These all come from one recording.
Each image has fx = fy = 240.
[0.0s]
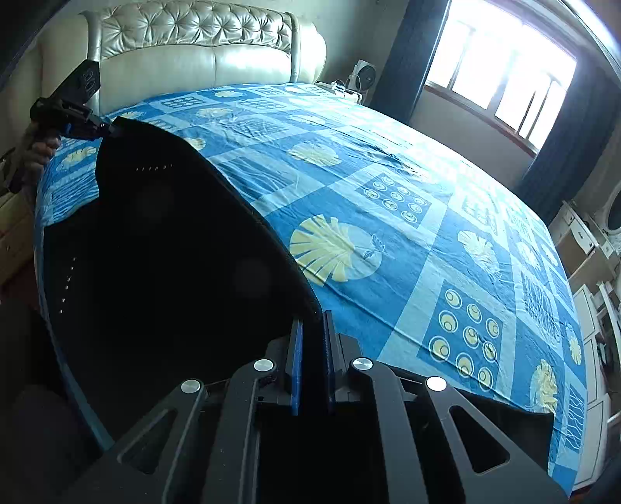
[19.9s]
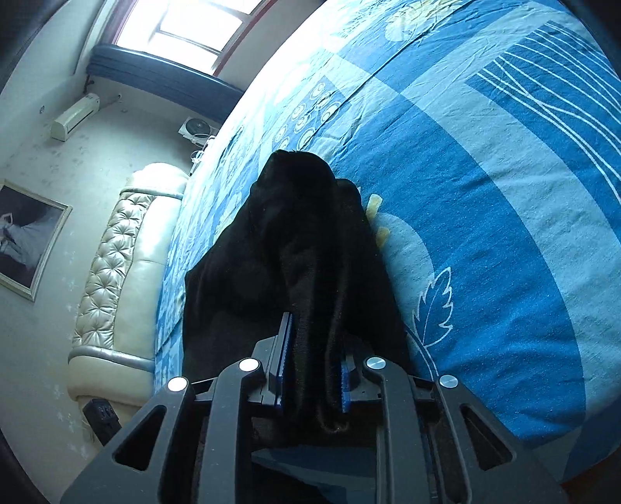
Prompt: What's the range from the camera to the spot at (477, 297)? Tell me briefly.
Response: Looks like 8.6 cm.

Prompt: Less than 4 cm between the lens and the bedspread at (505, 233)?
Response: No.

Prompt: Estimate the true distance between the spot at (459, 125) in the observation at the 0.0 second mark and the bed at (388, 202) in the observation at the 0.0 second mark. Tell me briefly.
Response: approx 267.5 cm

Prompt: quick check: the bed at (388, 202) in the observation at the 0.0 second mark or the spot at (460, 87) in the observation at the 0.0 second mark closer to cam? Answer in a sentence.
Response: That's the bed at (388, 202) in the observation at the 0.0 second mark.

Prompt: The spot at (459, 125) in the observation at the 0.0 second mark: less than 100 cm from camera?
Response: No.

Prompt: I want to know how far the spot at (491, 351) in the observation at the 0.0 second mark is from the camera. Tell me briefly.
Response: Estimated at 25.0 cm.

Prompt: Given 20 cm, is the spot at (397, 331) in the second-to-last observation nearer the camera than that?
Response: No.

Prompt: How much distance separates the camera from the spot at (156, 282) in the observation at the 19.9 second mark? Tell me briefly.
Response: Close to 120.1 cm.

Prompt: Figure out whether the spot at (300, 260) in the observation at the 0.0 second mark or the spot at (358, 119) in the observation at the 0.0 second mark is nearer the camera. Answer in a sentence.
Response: The closer one is the spot at (300, 260) in the observation at the 0.0 second mark.

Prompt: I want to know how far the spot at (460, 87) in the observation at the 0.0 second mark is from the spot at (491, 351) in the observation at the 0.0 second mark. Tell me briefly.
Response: Roughly 312.2 cm in a straight line.

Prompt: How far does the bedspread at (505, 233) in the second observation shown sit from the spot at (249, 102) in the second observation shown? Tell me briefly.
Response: Best guess: 101.7 cm.

